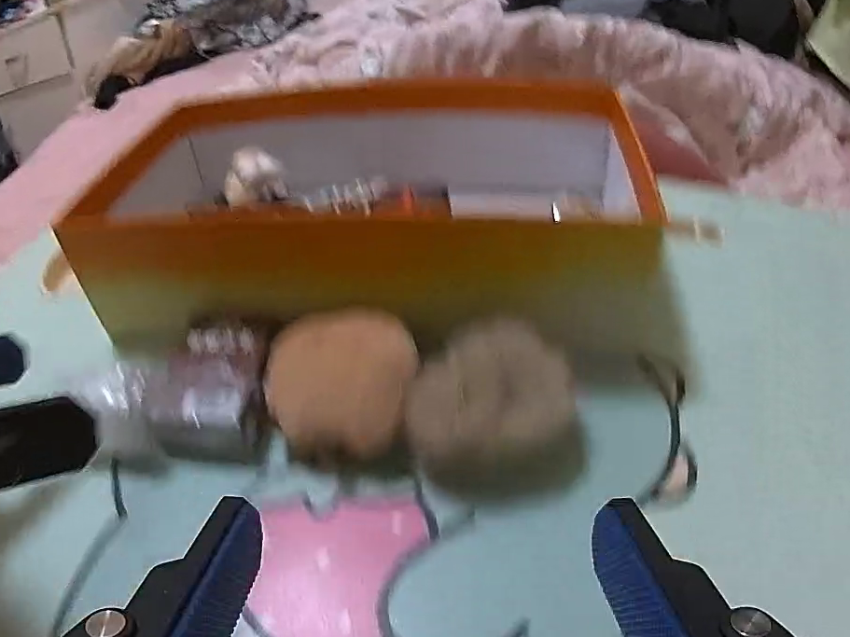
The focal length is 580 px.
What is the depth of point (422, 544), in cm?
17.1
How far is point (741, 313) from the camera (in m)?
0.229
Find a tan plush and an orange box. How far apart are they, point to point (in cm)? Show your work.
Tan plush: at (341, 371), depth ~ 18.1 cm
Orange box: at (507, 148), depth ~ 28.6 cm
Offset across the image ~ 13.5 cm
Depth offset = 28.6 - 18.1 = 10.5 cm
Straight-line distance = sqrt(offset across the image**2 + depth offset**2) = sqrt(13.5**2 + 10.5**2) = 17.1 cm
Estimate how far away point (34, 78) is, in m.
1.120
